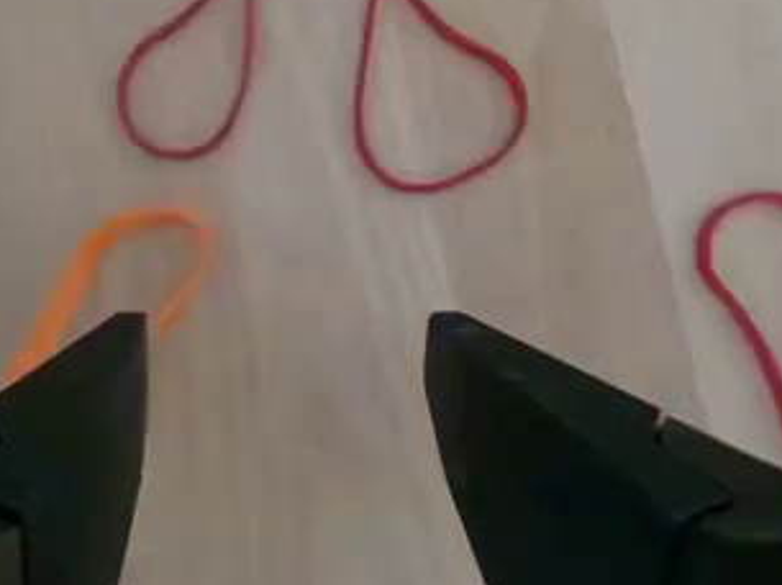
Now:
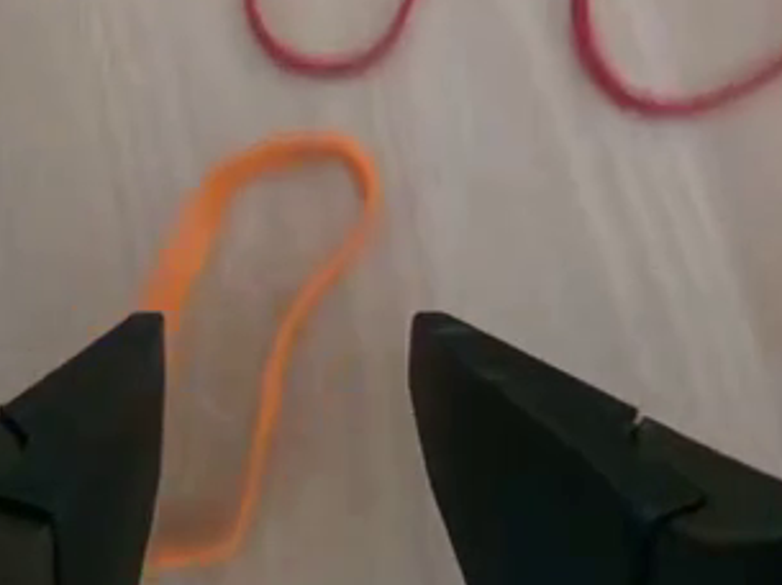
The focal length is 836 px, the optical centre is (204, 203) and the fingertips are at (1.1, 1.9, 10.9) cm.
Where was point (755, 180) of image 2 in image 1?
[472, 241]
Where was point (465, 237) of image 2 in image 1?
[272, 286]
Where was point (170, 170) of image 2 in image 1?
[58, 233]
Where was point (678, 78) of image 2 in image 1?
[424, 166]
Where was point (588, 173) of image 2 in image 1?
[360, 236]
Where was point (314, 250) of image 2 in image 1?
[161, 295]
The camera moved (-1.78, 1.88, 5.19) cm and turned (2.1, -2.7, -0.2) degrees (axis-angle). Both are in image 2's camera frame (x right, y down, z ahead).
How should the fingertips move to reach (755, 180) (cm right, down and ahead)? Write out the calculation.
Same point in image 1: (472, 241)
Lens distortion: small
Corrected for the turn = (472, 241) rotated by (-2.1, 2.7, 0.2) degrees = (517, 274)
Shift in x = 517 - 755 = -238 px
Pixels from centre = 517 - 204 = 313 px
Depth = (focal length * move right - pixels from centre * move ahead) / shift = (836 * (-1.78) - 313 * 5.19) / (-238) = (-1488.08 - 1624.47) / (-238) = -3112.55 / (-238) = 13.1 cm
Right of the camera = (x - centre x) * depth / focal length = (755 - 204) * 13.1 / 836 = 8.6 cm
Down from the camera = (y - centre y) * depth / focal length = (180 - 203) * 13.1 / 836 = -0.4 cm
From the fingertips = (right, down, depth) - fingertips = (8.6, -0.4, 13.1) - (1.1, 1.9, 10.9) = (7.5, -2.3, 2.2) cm
Would the fingertips close on that exact spot? no
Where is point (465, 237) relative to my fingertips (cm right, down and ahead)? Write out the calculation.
Same point in image 1: (272, 286)
Lens distortion: small
Corrected for the turn = (272, 286) rotated by (-2.1, 2.7, 0.2) degrees = (312, 318)
Shift in x = 312 - 465 = -153 px
Pixels from centre = 312 - 204 = 108 px
Depth = (focal length * move right - pixels from centre * move ahead) / shift = (836 * (-1.78) - 108 * 5.19) / (-153) = (-1488.08 - 560.52) / (-153) = -2048.6 / (-153) = 13.4 cm
Right of the camera = (x - centre x) * depth / focal length = (465 - 204) * 13.4 / 836 = 4.2 cm
Down from the camera = (y - centre y) * depth / focal length = (237 - 203) * 13.4 / 836 = 0.5 cm
From the fingertips = (right, down, depth) - fingertips = (4.2, 0.5, 13.4) - (1.1, 1.9, 10.9) = (3.1, -1.4, 2.5) cm
Would the fingertips close on that exact spot? no
